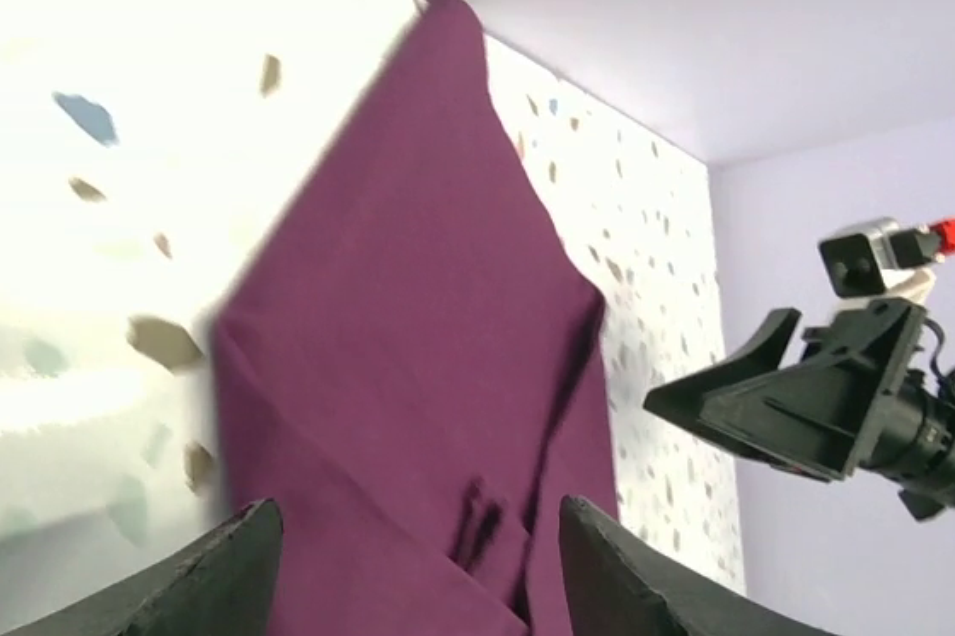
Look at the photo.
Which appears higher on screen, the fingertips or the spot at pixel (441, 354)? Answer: the spot at pixel (441, 354)
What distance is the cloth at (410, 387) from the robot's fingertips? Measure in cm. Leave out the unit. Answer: 10.4
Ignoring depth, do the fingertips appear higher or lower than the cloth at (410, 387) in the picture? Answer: lower
